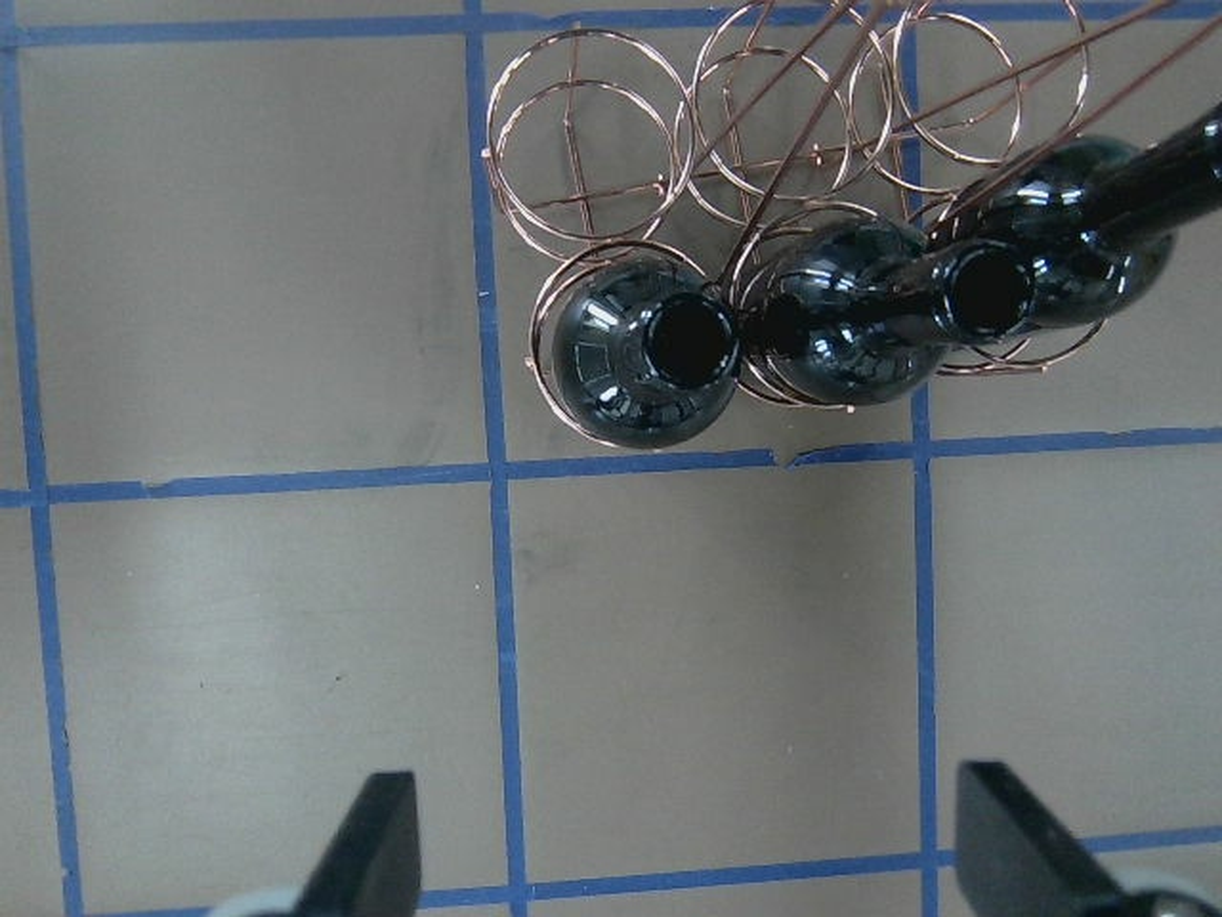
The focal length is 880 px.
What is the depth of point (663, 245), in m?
0.438
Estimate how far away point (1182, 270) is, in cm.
50.1
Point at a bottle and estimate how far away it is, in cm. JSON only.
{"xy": [646, 335], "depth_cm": 23.2}
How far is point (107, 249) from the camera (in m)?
0.465
